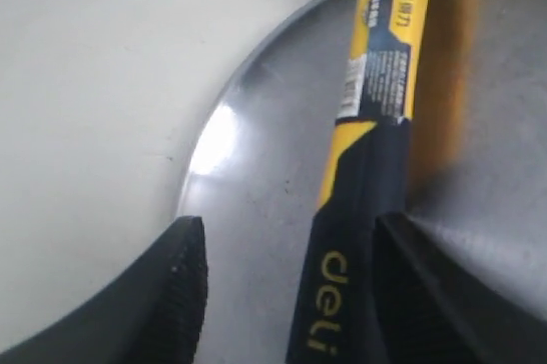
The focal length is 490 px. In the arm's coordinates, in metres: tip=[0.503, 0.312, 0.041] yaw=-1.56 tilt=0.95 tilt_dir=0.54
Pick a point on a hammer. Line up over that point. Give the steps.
Hammer: pixel (337, 337)
Spot straight below the gripper: (341, 264)
Error right in the image ≈ -0.002 m
Error up in the image ≈ -0.019 m
Image right, in the arm's axes = (cos(yaw), sin(yaw)) = (cos(-1.56), sin(-1.56)) = (0.011, -1.000)
Image up, in the arm's axes = (-sin(yaw), cos(yaw)) = (1.000, 0.011)
Move = error right * image right + error up * image up = -0.002 * (0.011, -1.000) + (-0.019) * (1.000, 0.011) = (-0.019, 0.002) m
Target = tip + move = (0.503, 0.312) + (-0.019, 0.002) = (0.484, 0.314) m
Distance to move = sqrt((-0.019)^2 + 0.002^2) = 0.019 m
Lined up already (within 0.02 m)? 0.019 < 0.02, so yes
